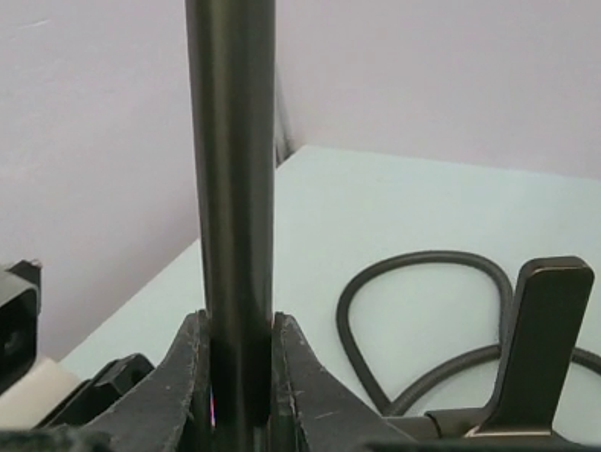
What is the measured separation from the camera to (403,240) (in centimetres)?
73.8

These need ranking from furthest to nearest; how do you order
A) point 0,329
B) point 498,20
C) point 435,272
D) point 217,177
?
point 498,20 > point 435,272 > point 0,329 > point 217,177

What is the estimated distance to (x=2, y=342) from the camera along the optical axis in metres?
0.20

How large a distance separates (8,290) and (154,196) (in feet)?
2.11

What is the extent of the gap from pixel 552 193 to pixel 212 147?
0.73m

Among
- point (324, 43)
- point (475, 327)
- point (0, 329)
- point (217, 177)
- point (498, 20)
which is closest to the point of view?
point (217, 177)

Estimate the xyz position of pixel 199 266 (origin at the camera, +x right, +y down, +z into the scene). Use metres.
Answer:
(-0.134, 0.053, 0.774)

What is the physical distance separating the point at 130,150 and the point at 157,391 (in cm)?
72.6

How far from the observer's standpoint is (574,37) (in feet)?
2.26

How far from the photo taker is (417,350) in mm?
587

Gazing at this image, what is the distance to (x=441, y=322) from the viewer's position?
612 mm

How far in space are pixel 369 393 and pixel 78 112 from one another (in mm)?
470

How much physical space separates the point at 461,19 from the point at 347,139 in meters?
0.26

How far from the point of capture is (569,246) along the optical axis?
0.67 meters

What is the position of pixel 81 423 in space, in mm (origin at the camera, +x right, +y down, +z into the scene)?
(-79, 71, 205)

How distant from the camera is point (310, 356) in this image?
11.5 centimetres

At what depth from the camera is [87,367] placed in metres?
0.65

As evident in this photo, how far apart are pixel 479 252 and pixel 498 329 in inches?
4.89

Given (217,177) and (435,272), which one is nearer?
(217,177)

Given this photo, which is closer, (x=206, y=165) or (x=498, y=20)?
(x=206, y=165)

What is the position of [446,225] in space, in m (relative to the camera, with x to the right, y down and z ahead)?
(0.176, 0.000, 0.748)

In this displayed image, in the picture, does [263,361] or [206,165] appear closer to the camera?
[206,165]

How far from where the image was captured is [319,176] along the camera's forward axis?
911 millimetres
